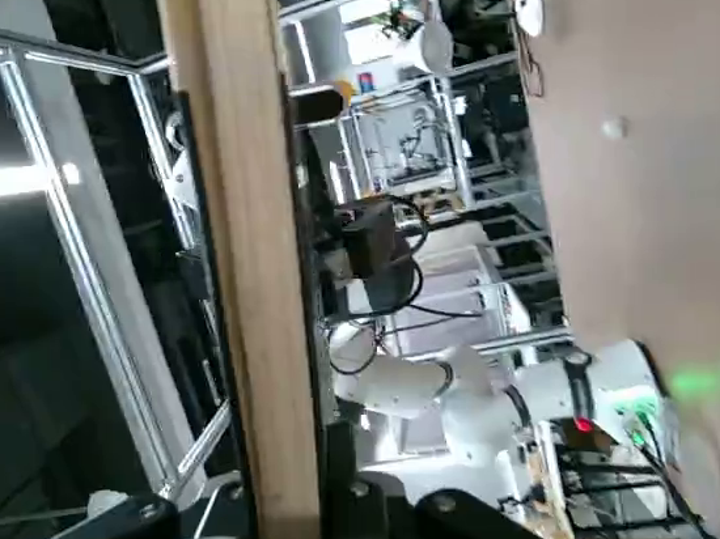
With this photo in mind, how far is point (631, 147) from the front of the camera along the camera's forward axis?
83.0 cm

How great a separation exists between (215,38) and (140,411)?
135.3 centimetres

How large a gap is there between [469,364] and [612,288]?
365mm

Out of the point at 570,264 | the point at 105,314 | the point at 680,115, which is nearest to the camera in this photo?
the point at 680,115

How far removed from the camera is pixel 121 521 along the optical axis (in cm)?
9.8

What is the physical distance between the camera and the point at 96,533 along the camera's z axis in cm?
9.6

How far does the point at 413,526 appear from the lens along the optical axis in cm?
10.3

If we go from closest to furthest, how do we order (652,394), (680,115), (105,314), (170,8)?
(170,8)
(680,115)
(652,394)
(105,314)

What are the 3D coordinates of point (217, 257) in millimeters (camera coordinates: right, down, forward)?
(-22, -2, 76)

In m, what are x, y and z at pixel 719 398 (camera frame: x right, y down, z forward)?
(0.502, 0.180, 0.723)

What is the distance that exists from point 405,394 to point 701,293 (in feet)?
1.586

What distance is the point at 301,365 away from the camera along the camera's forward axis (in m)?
0.082

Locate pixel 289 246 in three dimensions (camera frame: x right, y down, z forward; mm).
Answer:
(-11, -4, 77)

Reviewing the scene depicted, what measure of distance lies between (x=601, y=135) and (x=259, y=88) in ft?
3.353

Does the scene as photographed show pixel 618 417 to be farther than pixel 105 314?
No

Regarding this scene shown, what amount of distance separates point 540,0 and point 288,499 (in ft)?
4.163

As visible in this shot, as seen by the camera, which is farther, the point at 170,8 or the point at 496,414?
the point at 496,414

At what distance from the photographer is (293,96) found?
0.369 m

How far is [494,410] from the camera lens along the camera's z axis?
0.948 meters

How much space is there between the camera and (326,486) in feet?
0.374

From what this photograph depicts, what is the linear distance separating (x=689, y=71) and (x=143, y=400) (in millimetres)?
1267

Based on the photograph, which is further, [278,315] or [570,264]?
[570,264]

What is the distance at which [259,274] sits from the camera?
0.077m
